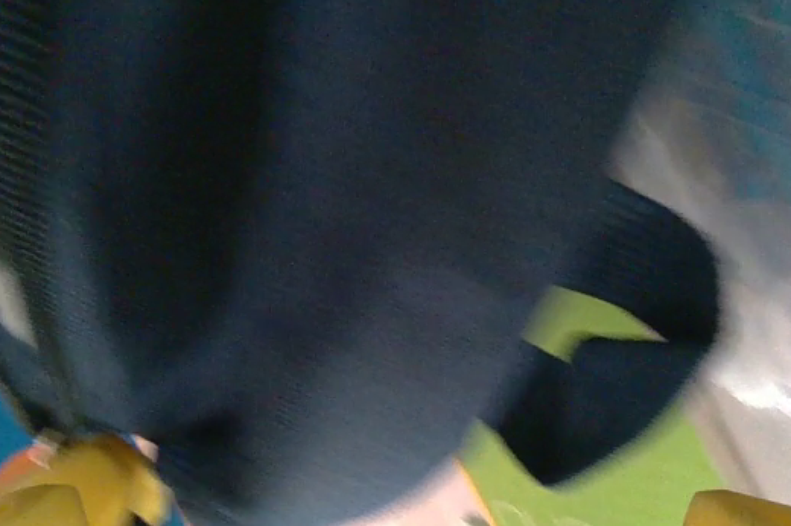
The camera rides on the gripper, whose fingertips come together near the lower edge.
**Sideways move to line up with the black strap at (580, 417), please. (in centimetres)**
3.7 cm to the right.

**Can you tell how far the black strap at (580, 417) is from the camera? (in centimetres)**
11.2 cm.

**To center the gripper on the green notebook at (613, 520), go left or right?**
Right.

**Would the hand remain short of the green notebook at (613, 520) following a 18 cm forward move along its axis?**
Nope.

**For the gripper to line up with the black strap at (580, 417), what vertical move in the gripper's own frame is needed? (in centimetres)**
0.3 cm up.

